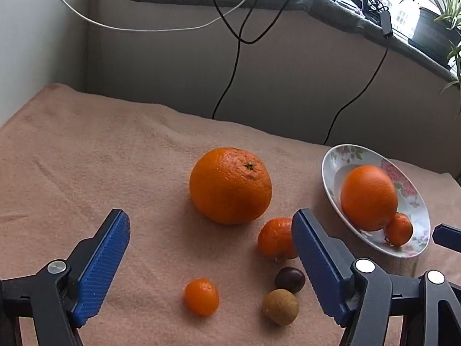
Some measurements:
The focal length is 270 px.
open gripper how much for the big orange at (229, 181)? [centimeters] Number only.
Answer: 7.1
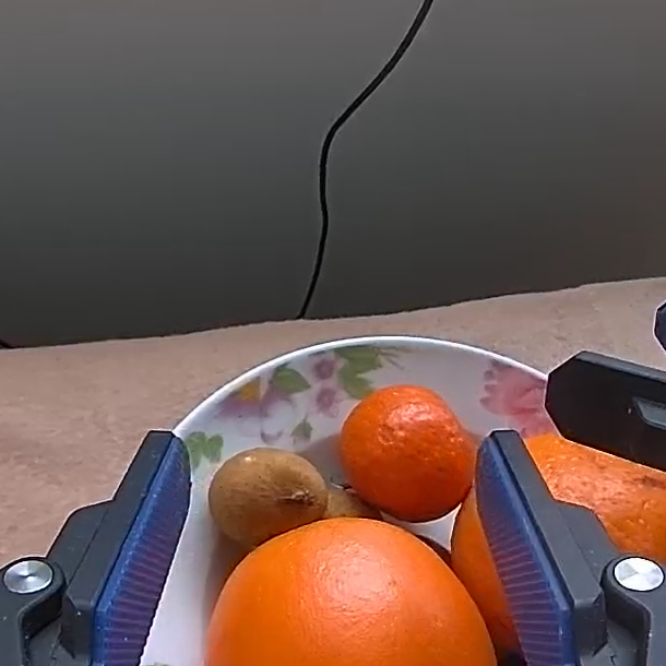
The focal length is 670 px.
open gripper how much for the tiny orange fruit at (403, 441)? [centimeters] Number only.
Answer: 3.3
